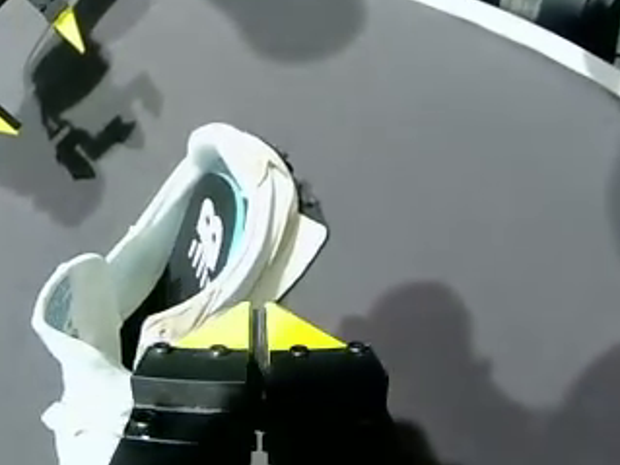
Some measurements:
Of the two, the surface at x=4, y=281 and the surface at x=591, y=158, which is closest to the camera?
The surface at x=591, y=158.
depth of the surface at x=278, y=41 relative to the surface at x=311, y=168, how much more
5.4 centimeters.
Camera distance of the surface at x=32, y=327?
33.0 centimeters.
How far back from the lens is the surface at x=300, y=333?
11.0 centimeters.
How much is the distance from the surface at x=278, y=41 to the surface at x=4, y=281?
39.4 centimeters.
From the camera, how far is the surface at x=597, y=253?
26.5 centimeters.
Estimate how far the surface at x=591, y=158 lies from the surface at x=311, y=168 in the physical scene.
24.5 centimeters.
